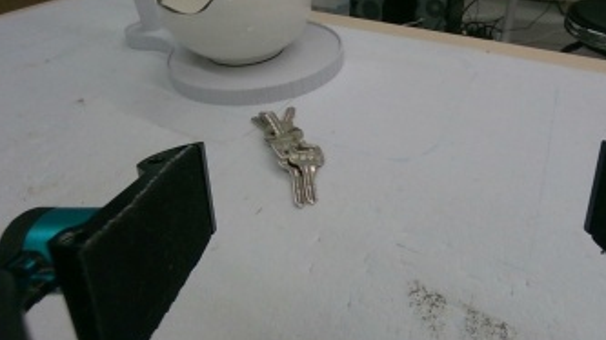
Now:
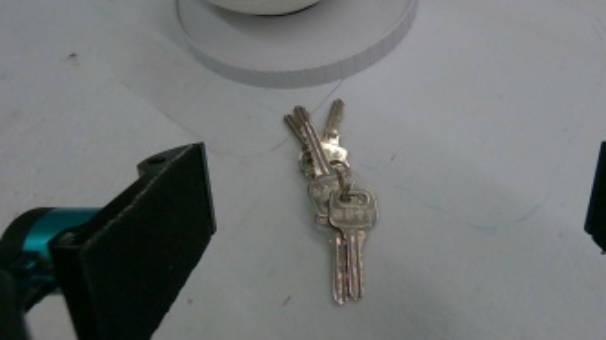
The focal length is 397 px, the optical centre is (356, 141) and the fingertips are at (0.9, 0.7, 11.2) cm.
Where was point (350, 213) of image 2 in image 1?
[304, 156]
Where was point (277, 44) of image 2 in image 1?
[245, 77]
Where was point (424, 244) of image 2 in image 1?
[359, 171]
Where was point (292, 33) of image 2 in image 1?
[255, 72]
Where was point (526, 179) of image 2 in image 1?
[426, 134]
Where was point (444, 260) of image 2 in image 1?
[374, 177]
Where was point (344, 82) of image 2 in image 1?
[295, 99]
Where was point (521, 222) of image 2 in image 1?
[425, 155]
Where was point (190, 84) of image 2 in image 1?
[177, 108]
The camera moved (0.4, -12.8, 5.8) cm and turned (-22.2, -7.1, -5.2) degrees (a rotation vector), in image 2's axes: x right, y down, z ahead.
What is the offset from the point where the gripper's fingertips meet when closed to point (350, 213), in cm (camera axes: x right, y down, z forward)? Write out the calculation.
In image 1: (304, 156)
Lens distortion: small
Without the rotation = (304, 156) rotated by (22.2, 7.1, 5.2) degrees = (358, -6)
Disparity in y = -6 - 213 = -219 px
Pixels from centre = -6 - 141 = -147 px
Depth = (focal length * move down - pixels from centre * move ahead) / disparity = (397 * (-12.8) - (-147) * 5.8) / (-219) = (-5081.6 - (-852.6)) / (-219) = -4229 / (-219) = 19.3 cm
Right of the camera = (x - centre x) * depth / focal length = (350 - 356) * 19.3 / 397 = -0.3 cm
Down from the camera = (y - centre y) * depth / focal length = (213 - 141) * 19.3 / 397 = 3.5 cm
Offset = (right, down, depth) - fingertips = (-0.3, 3.5, 19.3) - (0.9, 0.7, 11.2) = (-1.2, 2.8, 8.1) cm
Between the fingers? no
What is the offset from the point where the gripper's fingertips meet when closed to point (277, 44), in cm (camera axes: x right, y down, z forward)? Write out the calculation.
In image 1: (245, 77)
Lens distortion: small
Without the rotation = (245, 77) rotated by (22.2, 7.1, 5.2) degrees = (299, -106)
Disparity in y = -106 - 44 = -150 px
Pixels from centre = -106 - 141 = -247 px
Depth = (focal length * move down - pixels from centre * move ahead) / disparity = (397 * (-12.8) - (-247) * 5.8) / (-150) = (-5081.6 - (-1432.6)) / (-150) = -3649 / (-150) = 24.3 cm
Right of the camera = (x - centre x) * depth / focal length = (277 - 356) * 24.3 / 397 = -4.8 cm
Down from the camera = (y - centre y) * depth / focal length = (44 - 141) * 24.3 / 397 = -5.9 cm
Offset = (right, down, depth) - fingertips = (-4.8, -5.9, 24.3) - (0.9, 0.7, 11.2) = (-5.7, -6.6, 13.1) cm
Between the fingers? no
